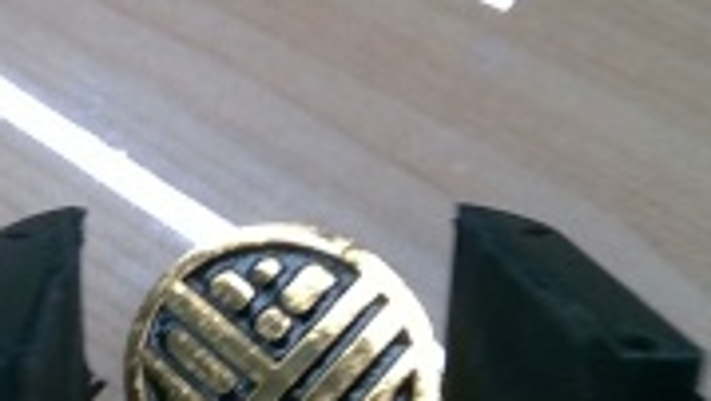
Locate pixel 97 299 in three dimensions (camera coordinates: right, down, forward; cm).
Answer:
(-3.8, 1.5, 12.3)

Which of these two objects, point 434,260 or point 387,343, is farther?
point 434,260

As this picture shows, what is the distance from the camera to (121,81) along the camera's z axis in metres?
0.14

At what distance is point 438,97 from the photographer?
0.483 feet

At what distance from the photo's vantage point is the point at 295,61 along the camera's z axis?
149mm

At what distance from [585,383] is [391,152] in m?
0.07

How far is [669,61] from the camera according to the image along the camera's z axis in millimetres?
155

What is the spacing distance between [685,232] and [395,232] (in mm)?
42

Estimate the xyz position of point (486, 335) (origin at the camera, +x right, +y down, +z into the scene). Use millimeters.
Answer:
(13, 14, 90)

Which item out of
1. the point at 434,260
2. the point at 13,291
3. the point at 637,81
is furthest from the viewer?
the point at 637,81

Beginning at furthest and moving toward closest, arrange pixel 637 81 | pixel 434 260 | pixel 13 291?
pixel 637 81, pixel 434 260, pixel 13 291

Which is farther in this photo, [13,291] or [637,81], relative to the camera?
[637,81]

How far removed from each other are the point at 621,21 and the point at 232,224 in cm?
7.7

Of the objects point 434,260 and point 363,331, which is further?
point 434,260

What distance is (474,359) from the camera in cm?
9.3

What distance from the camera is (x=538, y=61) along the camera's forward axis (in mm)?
153

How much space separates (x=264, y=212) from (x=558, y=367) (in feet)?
0.21

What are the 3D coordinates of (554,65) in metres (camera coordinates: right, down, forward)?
(0.032, -0.022, 0.152)

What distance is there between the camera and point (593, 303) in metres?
0.08

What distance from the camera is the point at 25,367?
6.6cm

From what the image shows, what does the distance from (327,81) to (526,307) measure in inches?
2.91

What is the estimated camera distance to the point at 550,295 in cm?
8.0

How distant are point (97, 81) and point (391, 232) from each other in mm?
56
